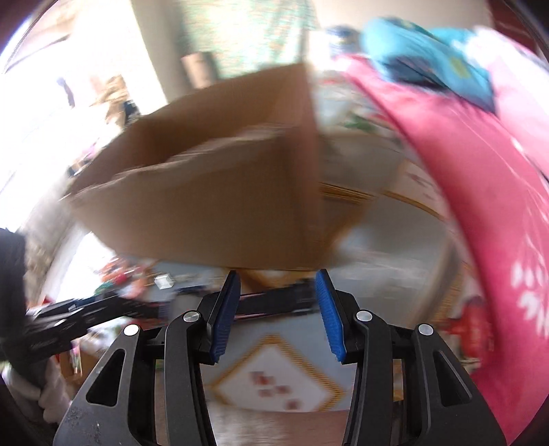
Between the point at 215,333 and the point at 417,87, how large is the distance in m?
0.53

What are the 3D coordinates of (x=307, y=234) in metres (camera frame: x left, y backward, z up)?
(-0.016, -0.127, -0.005)

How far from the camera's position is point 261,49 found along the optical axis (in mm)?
1493

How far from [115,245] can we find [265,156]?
221 millimetres

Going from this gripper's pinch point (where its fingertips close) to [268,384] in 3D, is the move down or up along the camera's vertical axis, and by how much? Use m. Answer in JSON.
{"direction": "down", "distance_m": 0.066}

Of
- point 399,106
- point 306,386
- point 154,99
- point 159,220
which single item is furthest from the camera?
point 154,99

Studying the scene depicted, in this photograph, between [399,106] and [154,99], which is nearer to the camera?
[399,106]

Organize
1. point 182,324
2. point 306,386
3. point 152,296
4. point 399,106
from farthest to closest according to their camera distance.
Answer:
point 399,106 > point 152,296 > point 306,386 > point 182,324

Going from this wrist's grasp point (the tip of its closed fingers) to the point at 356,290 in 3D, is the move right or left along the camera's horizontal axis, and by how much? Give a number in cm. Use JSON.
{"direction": "right", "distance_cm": 5.3}

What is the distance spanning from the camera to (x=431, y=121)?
22.1 centimetres

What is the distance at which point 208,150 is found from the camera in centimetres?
8.7

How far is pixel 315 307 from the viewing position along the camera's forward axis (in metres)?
0.14

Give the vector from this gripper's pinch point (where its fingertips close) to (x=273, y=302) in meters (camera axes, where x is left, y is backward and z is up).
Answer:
(0.006, -0.017, -0.018)

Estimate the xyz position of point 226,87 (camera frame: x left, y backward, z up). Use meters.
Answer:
(0.070, -0.230, 0.182)

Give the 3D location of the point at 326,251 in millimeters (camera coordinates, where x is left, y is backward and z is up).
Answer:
(-37, -165, -20)

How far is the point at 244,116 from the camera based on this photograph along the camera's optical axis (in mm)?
263

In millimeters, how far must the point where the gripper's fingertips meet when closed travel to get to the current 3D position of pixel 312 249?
31

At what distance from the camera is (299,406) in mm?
97

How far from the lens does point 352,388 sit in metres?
0.10

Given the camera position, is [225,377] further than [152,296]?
No

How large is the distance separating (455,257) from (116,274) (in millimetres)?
347

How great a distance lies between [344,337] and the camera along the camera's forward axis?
0.07 m

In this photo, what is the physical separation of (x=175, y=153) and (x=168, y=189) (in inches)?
9.58

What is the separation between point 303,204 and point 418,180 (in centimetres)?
14.7

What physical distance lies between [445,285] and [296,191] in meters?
0.13

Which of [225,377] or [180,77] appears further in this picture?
[180,77]

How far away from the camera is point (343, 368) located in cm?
10.7
